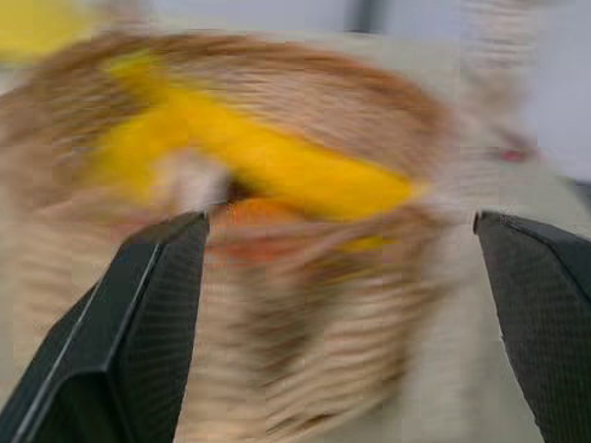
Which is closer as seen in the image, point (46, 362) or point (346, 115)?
point (46, 362)

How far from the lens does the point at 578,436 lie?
0.067 meters

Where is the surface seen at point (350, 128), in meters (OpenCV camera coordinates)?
(0.033, -0.057, 0.288)

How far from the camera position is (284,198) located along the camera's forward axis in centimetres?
23.2

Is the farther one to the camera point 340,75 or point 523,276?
point 340,75

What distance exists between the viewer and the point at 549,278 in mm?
74

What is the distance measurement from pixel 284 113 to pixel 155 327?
24.3 centimetres

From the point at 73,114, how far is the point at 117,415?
7.96 inches

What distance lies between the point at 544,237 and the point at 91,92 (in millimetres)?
223

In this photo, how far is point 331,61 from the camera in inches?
11.42

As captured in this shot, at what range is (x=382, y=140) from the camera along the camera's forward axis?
0.912 feet

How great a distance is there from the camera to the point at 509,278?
0.292 ft

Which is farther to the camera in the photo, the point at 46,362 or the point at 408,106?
the point at 408,106

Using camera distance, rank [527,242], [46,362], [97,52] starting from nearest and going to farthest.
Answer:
[46,362] → [527,242] → [97,52]

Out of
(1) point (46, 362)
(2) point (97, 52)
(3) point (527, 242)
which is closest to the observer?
(1) point (46, 362)

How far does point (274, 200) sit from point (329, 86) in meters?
0.101

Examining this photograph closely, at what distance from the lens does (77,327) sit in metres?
0.063

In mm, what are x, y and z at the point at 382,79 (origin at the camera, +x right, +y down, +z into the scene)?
(51, -84, 278)

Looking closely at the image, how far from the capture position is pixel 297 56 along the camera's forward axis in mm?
293

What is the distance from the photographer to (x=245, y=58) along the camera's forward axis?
0.295 metres

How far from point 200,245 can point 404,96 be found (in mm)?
206

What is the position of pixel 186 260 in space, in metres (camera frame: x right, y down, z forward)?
(-0.019, 0.007, 0.086)
